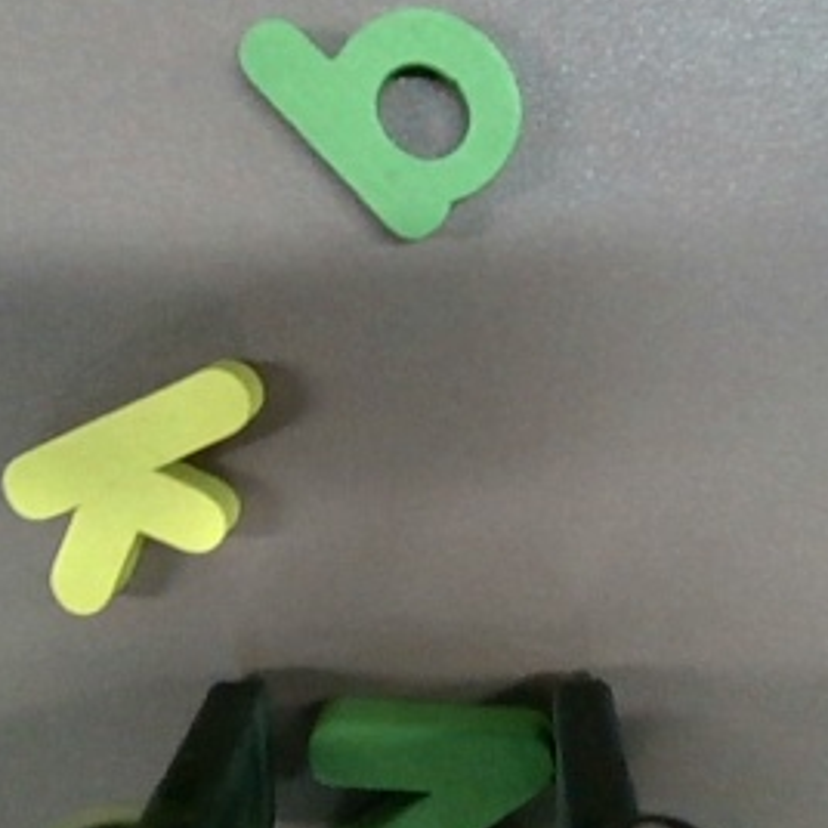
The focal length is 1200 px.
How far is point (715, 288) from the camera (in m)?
0.150
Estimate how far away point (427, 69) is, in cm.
14.3
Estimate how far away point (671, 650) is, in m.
0.156
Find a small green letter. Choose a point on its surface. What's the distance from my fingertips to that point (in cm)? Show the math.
Where the fingertips would meet: pixel (409, 743), depth ≈ 16.4 cm
Small green letter: pixel (329, 100), depth ≈ 14.2 cm
Ahead = object depth − fingertip depth = 14.2 − 16.4 = -2.2 cm
Right of the fingertips ≈ -0.8 cm
Down from the fingertips ≈ -8.4 cm
Straight-line distance = √(ahead² + right² + down²) = √((-2.2)² + (-0.8)² + (-8.4)²) = 8.7 cm
